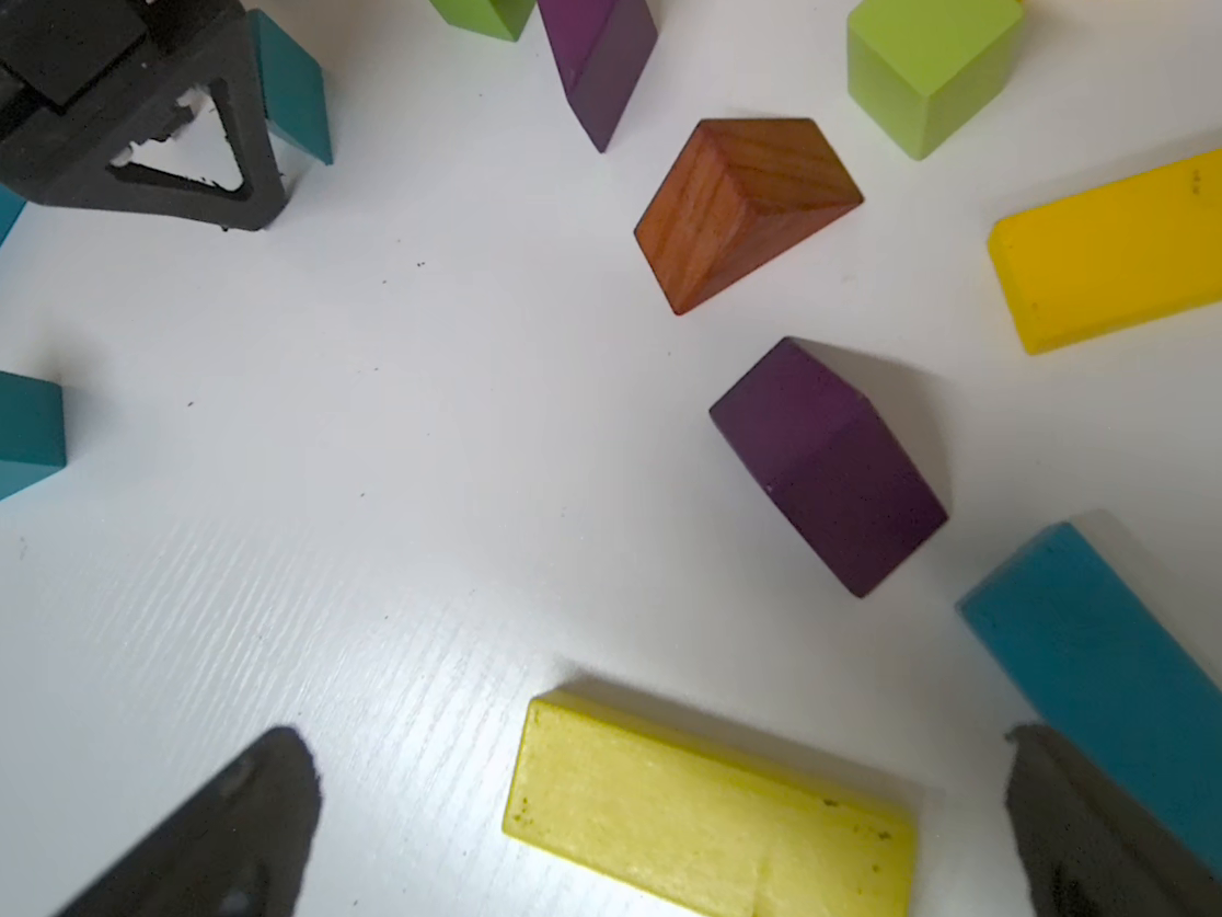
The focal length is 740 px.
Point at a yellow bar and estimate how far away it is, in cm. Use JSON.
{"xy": [705, 839], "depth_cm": 16.1}
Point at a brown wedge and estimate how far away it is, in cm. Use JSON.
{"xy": [738, 207], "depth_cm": 17.8}
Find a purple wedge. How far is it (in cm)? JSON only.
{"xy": [827, 462], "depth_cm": 16.2}
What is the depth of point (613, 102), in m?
0.220
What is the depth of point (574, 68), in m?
0.201
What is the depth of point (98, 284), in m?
0.263
